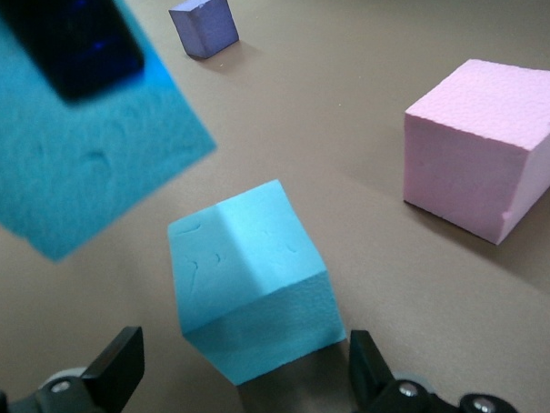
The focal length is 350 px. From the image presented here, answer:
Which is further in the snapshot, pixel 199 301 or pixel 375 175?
pixel 375 175

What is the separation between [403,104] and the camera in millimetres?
305

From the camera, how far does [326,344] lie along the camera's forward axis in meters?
0.175

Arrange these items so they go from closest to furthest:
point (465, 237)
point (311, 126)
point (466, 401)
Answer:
point (466, 401) → point (465, 237) → point (311, 126)

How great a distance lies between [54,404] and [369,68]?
1.204 ft

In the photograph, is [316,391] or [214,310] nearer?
[214,310]

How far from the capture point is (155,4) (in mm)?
827

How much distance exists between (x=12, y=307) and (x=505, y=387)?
0.311m

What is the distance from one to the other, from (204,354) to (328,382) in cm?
6.4

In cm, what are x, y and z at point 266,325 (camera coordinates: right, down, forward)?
(-0.3, 4.9, 14.5)

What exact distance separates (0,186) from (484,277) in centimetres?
21.2

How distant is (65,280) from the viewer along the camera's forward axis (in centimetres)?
26.1

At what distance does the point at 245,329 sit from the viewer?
142 millimetres

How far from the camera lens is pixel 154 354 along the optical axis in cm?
20.0

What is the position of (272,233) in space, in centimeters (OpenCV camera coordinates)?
(-0.1, 1.2, 15.2)

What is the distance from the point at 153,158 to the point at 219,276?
2.11 inches

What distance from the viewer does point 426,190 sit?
0.209 m

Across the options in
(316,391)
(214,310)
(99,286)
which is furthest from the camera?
(99,286)

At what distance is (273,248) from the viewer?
0.146 metres

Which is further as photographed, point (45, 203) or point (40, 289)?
point (40, 289)

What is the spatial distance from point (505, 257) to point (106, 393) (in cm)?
19.6

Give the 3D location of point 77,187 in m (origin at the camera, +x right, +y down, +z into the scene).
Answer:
(-0.066, -0.006, 0.116)

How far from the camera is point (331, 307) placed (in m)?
0.152
